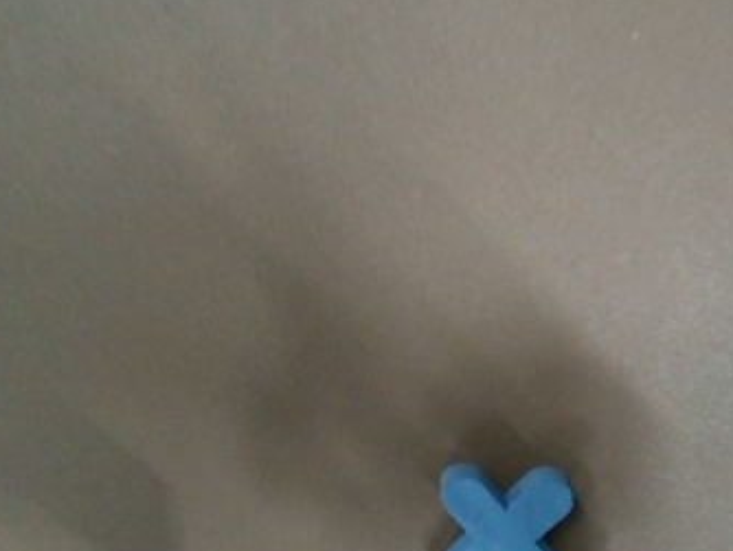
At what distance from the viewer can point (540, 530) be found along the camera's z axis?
15.4 centimetres

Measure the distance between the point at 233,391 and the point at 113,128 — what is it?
5.2 cm

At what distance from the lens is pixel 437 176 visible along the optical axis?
0.500 feet

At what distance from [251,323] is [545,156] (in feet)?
0.202

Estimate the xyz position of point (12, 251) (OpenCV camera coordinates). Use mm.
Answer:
(-64, -4, 163)

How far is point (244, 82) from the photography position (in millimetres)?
154

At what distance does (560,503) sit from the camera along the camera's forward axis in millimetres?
153

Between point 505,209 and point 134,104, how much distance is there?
0.068 meters

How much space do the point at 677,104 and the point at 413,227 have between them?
5.1cm

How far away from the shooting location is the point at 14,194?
0.161m

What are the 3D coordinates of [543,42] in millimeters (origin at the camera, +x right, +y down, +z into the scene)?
(31, -40, 147)

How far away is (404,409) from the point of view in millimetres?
160

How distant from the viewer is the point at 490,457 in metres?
0.160

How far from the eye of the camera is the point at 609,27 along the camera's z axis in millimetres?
145

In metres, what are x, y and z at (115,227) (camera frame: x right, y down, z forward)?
(-0.045, -0.009, 0.160)

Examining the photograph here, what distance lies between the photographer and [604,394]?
0.155 m

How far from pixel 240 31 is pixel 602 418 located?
95mm

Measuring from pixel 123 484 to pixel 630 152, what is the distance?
114 mm

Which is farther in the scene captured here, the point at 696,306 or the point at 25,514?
the point at 25,514
